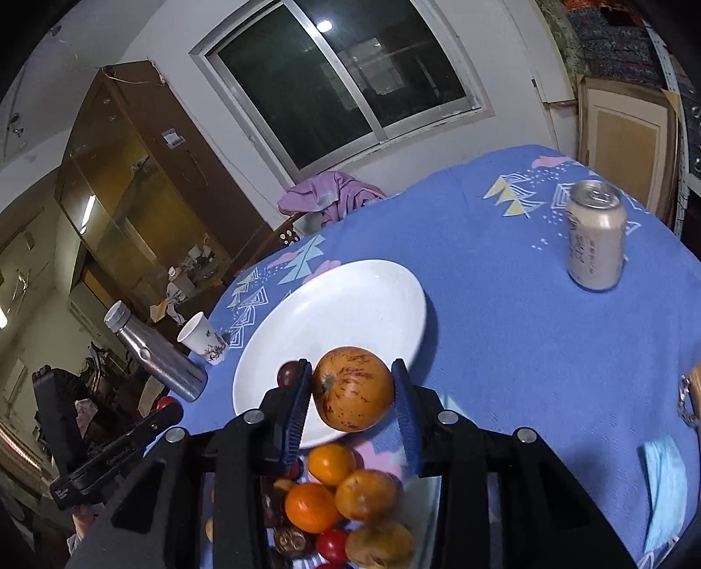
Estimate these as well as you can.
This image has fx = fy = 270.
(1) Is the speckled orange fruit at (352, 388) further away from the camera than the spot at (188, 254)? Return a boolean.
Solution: False
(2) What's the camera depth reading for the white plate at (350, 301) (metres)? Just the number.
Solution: 0.357
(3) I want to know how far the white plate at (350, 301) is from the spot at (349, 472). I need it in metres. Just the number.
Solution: 0.222
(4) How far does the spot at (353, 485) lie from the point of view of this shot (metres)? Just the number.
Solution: 0.157
